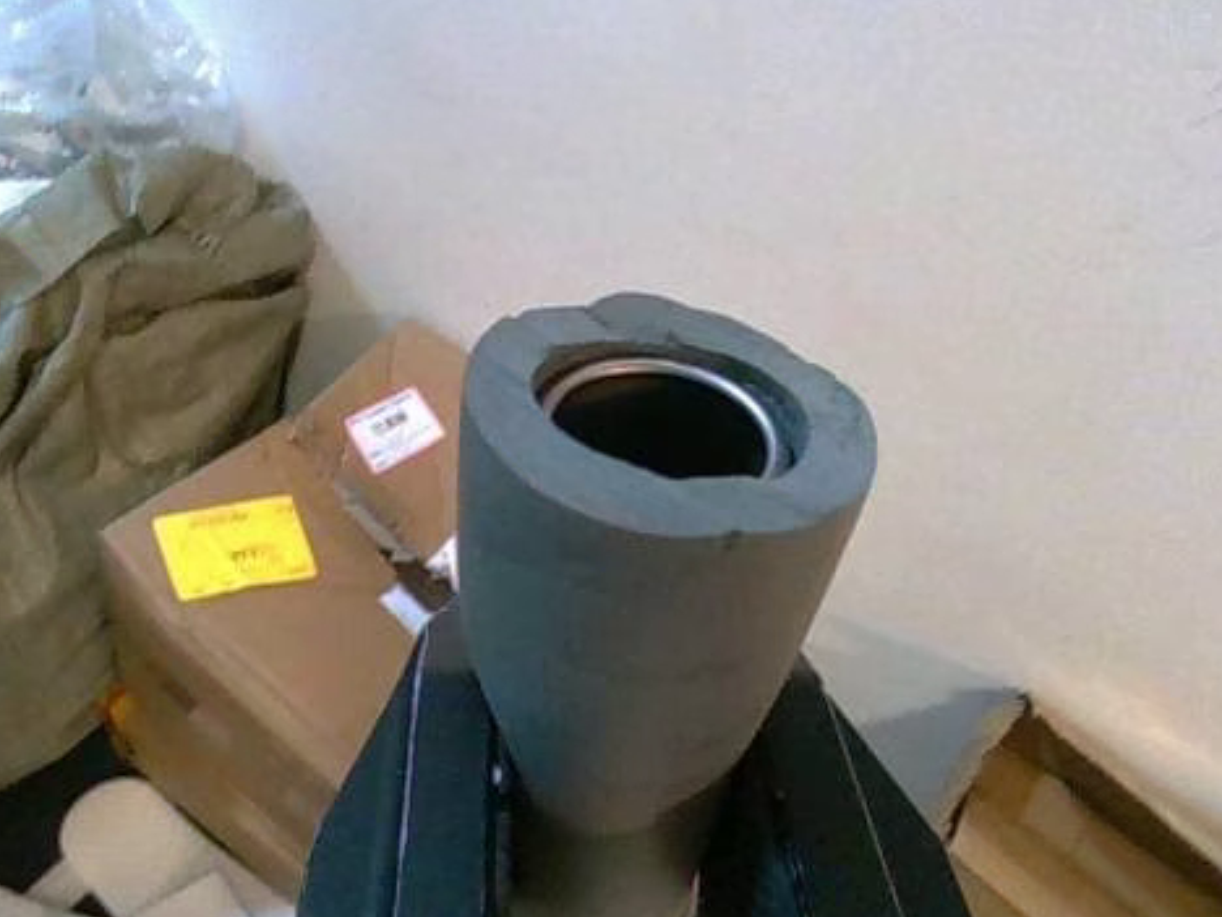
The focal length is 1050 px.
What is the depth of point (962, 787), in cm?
66.2
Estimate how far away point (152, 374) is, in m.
0.740
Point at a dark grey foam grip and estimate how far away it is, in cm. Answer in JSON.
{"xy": [638, 604], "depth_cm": 6.1}
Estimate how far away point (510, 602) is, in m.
0.066
